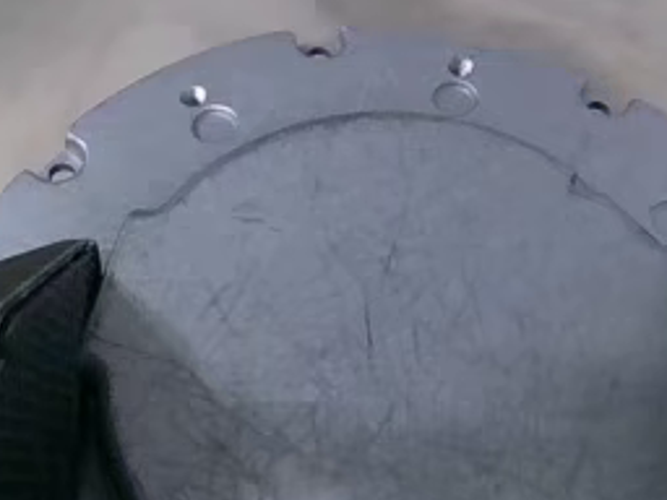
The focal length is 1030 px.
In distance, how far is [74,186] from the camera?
0.107 meters

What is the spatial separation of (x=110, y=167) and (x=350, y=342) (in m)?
0.033

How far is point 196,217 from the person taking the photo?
104 millimetres

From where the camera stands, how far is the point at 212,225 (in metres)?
0.103

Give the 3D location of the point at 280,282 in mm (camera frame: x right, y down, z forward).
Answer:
(-5, 3, 99)

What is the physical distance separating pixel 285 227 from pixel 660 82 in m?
0.092

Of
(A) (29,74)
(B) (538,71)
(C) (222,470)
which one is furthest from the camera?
(A) (29,74)

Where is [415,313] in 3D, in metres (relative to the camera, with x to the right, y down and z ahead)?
(0.008, 0.006, 0.098)

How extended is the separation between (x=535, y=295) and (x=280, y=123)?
0.107 ft

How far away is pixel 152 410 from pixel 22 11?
4.80 inches

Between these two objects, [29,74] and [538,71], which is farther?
[29,74]

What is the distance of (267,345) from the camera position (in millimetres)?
96

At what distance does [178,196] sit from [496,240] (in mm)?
32

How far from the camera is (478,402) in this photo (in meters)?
0.094

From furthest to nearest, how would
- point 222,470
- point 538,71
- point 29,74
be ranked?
point 29,74 > point 538,71 > point 222,470

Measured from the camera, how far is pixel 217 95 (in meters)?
0.113

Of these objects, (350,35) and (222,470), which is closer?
(222,470)

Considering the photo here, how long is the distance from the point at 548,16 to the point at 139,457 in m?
0.119

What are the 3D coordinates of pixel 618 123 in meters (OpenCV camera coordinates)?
(0.031, -0.014, 0.112)

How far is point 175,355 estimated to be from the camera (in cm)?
9.6

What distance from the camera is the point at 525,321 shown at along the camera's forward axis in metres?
0.098

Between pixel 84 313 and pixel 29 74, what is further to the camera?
pixel 29 74

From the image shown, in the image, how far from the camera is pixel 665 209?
107 mm
